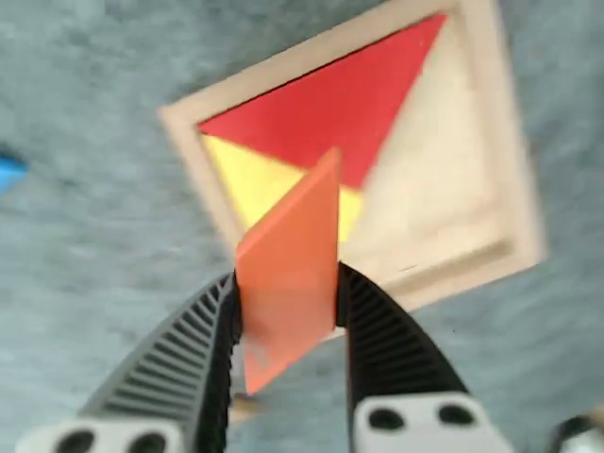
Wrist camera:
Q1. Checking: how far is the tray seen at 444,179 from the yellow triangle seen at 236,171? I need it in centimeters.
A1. 8.4 cm.

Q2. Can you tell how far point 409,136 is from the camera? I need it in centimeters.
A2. 16.7 cm.

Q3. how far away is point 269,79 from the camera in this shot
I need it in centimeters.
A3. 15.5 cm.

